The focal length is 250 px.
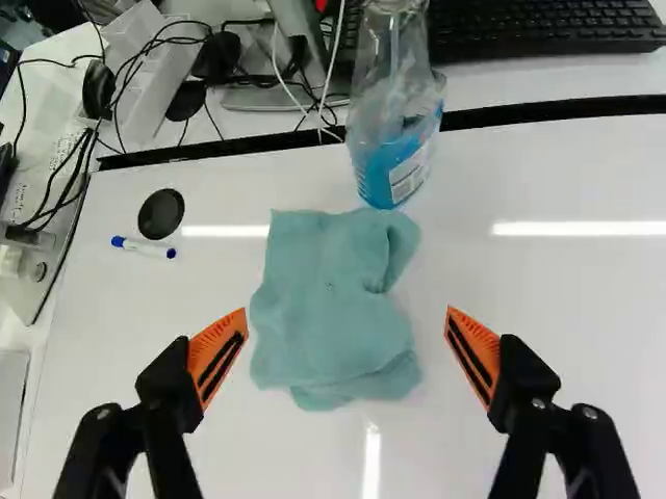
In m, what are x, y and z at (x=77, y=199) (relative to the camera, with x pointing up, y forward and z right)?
(0.114, 0.462, -0.508)

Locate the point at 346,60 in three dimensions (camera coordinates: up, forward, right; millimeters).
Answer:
(287, 357, 5)

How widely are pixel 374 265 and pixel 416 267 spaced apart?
68 millimetres

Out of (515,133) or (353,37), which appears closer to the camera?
(515,133)

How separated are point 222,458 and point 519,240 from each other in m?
0.45

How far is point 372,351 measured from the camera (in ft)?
0.82

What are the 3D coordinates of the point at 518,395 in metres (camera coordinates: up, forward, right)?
(-0.057, 0.101, 0.073)

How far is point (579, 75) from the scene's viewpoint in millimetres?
316

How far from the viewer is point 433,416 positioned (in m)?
0.27

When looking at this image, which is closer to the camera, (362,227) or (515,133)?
(362,227)

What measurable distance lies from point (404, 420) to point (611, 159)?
0.39 m

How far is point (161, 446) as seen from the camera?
88mm

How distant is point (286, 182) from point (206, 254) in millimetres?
162

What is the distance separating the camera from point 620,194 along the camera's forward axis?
10.95 inches

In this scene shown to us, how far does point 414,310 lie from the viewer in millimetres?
295

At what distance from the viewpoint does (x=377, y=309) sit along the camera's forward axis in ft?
0.84

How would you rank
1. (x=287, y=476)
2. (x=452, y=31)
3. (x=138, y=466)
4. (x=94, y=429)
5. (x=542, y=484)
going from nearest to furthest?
(x=94, y=429) < (x=542, y=484) < (x=287, y=476) < (x=138, y=466) < (x=452, y=31)

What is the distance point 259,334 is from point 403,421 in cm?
19.0

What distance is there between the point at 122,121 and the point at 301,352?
0.50 metres

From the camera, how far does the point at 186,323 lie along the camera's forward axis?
0.35 meters

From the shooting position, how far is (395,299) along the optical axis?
0.30 metres

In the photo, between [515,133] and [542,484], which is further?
[515,133]

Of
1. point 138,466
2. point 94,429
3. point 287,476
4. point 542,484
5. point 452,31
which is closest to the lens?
point 94,429
